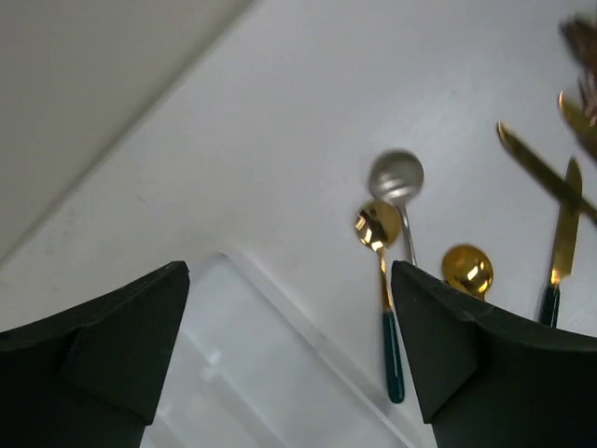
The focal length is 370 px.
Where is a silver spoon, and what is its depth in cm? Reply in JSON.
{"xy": [396, 175], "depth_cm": 32.1}
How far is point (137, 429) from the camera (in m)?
0.104
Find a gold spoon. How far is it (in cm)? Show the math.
Location: (467, 268)
Edges: (444, 258), (492, 280)
Apparent size = sqrt((492 - 444)^2 + (280 - 258)^2) = 53 px
True size: about 4.5 cm
Distance = focal length * true size / apparent size = 370 * 4.5 / 53 = 31.4 cm
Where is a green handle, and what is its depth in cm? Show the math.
Location: (395, 380)
Edges: (388, 311), (396, 402)
Apparent size = sqrt((396 - 388)^2 + (402 - 311)^2) = 91 px
True size: about 8.3 cm
Distance = focal length * true size / apparent size = 370 * 8.3 / 91 = 33.7 cm
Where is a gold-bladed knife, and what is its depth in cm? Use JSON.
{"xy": [564, 243], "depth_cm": 31.3}
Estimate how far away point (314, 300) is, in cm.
35.1
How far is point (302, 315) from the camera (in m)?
0.352
